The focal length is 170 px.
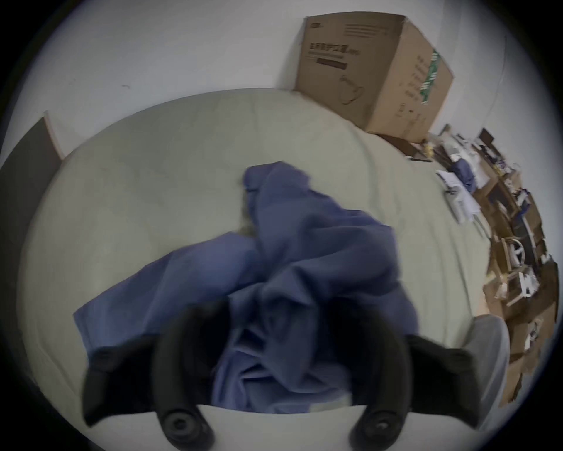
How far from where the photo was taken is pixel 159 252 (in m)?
0.16

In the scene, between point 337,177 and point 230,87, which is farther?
point 230,87

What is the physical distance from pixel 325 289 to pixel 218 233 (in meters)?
0.14

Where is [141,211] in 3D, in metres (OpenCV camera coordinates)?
(-0.208, -0.022, 0.190)

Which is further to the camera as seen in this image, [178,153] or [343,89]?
[343,89]

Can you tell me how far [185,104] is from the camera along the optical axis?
1.587 feet

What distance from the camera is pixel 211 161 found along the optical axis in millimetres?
265

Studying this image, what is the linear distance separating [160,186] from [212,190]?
9.8 cm

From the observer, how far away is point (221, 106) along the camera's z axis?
17.97 inches

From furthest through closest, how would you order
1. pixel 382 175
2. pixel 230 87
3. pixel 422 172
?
pixel 230 87 > pixel 422 172 > pixel 382 175

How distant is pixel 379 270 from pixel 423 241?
191 mm

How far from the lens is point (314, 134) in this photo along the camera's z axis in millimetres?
373

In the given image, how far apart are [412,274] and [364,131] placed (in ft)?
1.66

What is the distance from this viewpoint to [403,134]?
54.8 centimetres

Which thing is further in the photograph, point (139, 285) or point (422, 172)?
point (422, 172)

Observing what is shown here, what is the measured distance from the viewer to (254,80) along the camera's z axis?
2.206 feet

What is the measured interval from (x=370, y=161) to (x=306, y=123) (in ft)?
0.69

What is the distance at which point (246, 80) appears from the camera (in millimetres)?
658

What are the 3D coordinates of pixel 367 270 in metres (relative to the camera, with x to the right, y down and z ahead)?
(0.073, 0.038, 0.126)

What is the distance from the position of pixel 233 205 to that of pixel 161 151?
24.8 cm

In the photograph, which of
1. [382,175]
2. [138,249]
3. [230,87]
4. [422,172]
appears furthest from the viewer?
[230,87]

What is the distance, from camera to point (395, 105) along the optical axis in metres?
0.41

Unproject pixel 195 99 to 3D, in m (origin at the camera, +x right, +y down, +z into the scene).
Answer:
(-0.382, -0.561, 0.532)
